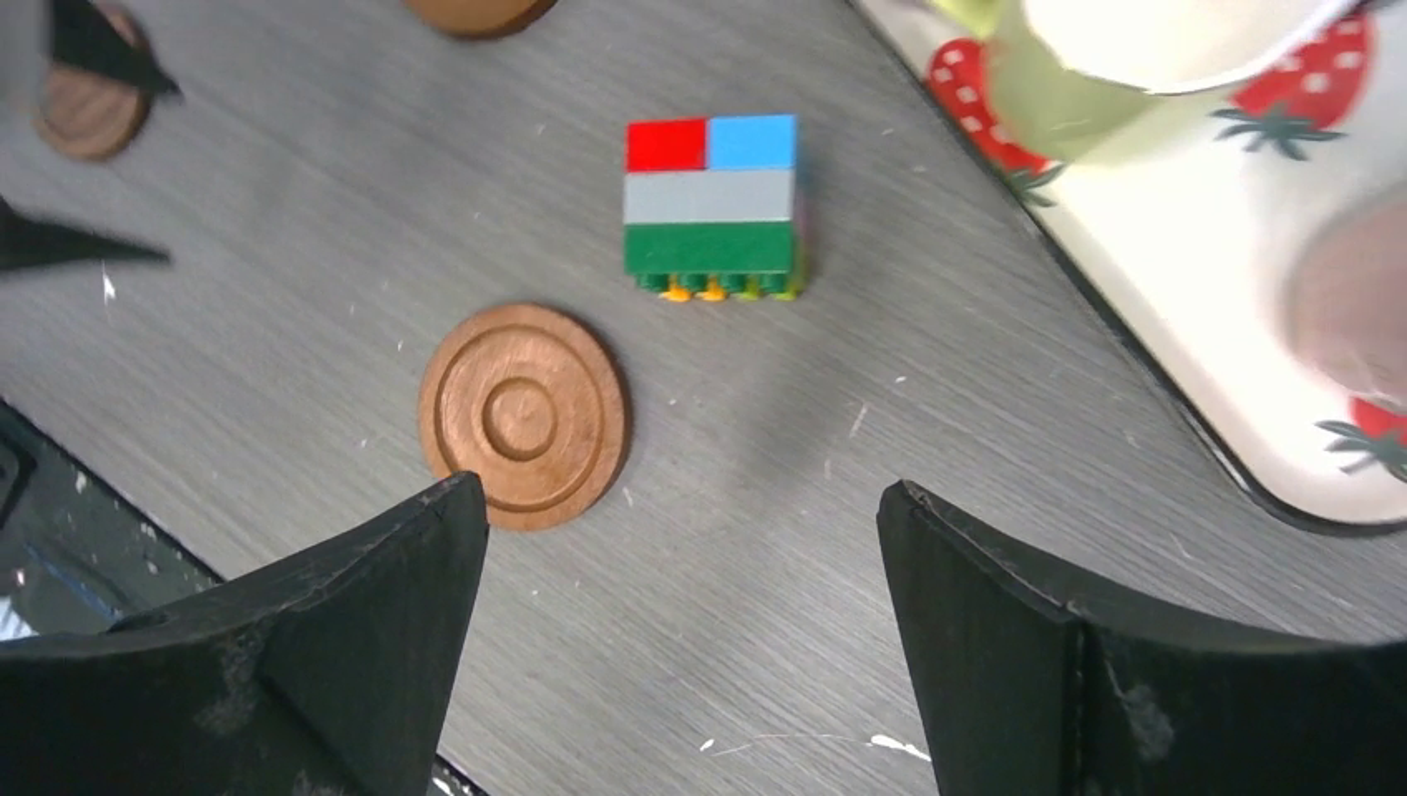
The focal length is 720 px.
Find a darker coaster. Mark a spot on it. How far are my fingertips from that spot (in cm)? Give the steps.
Where the fingertips would meet: at (680, 494), depth ≈ 14.9 cm
Darker coaster: at (525, 422), depth ≈ 34.9 cm
Forward = object depth − fingertip depth = 34.9 − 14.9 = 20.0 cm
Right of the fingertips ≈ -7.9 cm
Down from the fingertips ≈ -1.1 cm
Distance = √(forward² + right² + down²) = √(20.0² + (-7.9)² + (-1.1)²) = 21.5 cm
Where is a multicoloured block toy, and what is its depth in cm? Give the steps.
Position in the image: (710, 166)
Edges: (624, 213), (798, 206)
Size in the image = √((798 − 624)² + (213 − 206)²) = 174 px
Real size ≈ 6.6 cm
Depth = focal length × real size / size in the image = 720 × 6.6 / 174 = 27.3 cm
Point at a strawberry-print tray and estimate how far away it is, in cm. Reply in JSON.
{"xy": [1180, 216], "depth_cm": 28.3}
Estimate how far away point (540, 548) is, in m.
0.358
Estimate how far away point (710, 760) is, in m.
0.342
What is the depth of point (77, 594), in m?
0.425
